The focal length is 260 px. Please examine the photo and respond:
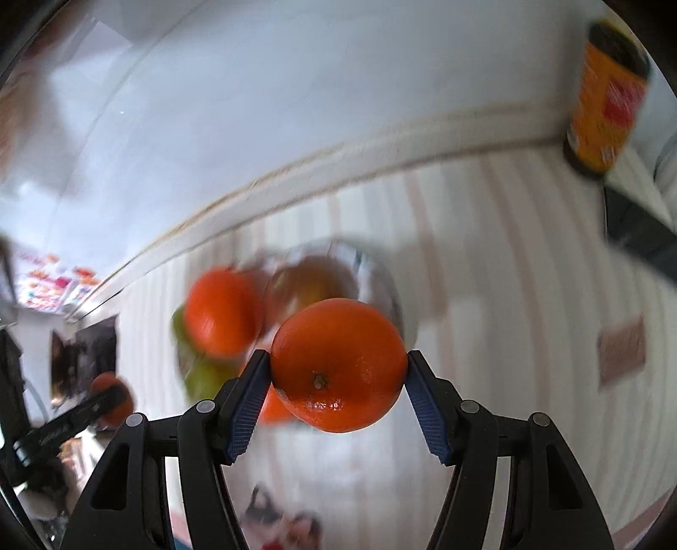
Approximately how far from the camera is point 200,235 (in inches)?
13.13

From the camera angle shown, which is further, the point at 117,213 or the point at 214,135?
the point at 117,213

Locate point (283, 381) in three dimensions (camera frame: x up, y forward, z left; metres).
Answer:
(-0.038, 0.100, 0.021)

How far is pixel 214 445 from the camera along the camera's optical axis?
0.189ft

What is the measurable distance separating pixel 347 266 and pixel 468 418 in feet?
0.54

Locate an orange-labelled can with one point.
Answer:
(607, 106)

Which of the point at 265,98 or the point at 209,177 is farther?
the point at 209,177

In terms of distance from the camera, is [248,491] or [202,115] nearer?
[202,115]

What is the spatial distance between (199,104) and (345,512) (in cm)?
39.5

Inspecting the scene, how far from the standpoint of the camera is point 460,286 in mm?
201

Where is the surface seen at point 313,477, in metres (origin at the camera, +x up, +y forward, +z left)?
(-0.187, 0.211, 0.022)

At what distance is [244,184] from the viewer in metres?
0.27

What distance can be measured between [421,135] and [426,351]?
0.20 m

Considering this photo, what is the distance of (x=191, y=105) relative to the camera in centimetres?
15.4

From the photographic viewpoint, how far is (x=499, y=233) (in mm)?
194

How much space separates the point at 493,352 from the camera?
0.18 m

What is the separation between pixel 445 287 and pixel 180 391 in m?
0.37

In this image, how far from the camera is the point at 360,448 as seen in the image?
201mm
